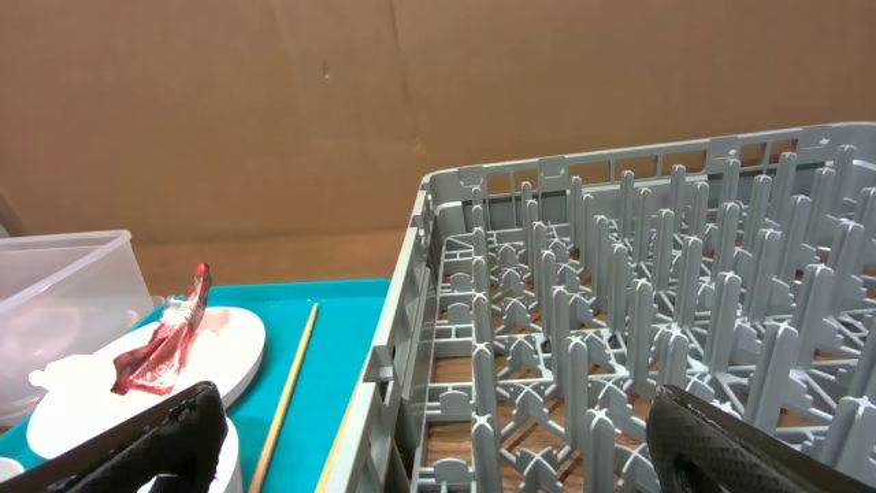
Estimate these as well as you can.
<question>Please say if the teal tray at column 348, row 299 is on the left or right of the tool.</question>
<answer>left</answer>
<question>how much to move the arm left or right and up or down so it lines up with the white round plate at column 80, row 410
Answer in centimeters.</question>
<answer>left by 28 cm / down by 19 cm</answer>
<question>Would lining up on the grey rack at column 507, row 285 mean heading right? (Y/N)</question>
<answer>Y</answer>
<question>What's the approach distance from the fingertips to the white round plate at column 80, row 410 (centimeters)?</question>
<answer>19 cm</answer>
<question>How far should the end effector advance along its axis to be level with the grey rack at column 507, row 285 (centimeters)?</question>
<answer>31 cm</answer>
<question>How far forward, along the gripper's axis, is the teal tray at column 348, row 299 from the tips of the jaws (centimeters)?</question>
<answer>35 cm</answer>
